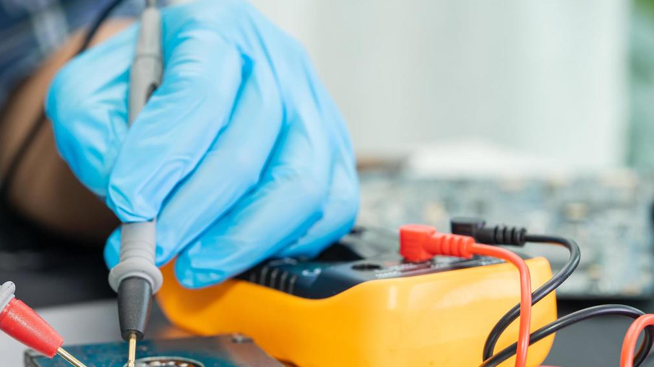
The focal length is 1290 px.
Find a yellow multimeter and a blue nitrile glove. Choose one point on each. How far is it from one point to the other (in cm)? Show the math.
Yellow multimeter: pixel (368, 313), depth ~ 39.3 cm
Blue nitrile glove: pixel (213, 142), depth ~ 46.7 cm
Difference in the image plane ~ 7.5 cm
Depth difference = 46.7 - 39.3 = 7.4 cm
Straight-line distance = sqrt(difference in the image plane**2 + depth difference**2) = sqrt(7.5**2 + 7.4**2) = 10.5 cm
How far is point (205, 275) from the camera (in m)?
0.450
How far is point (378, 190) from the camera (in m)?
0.610
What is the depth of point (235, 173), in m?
0.457
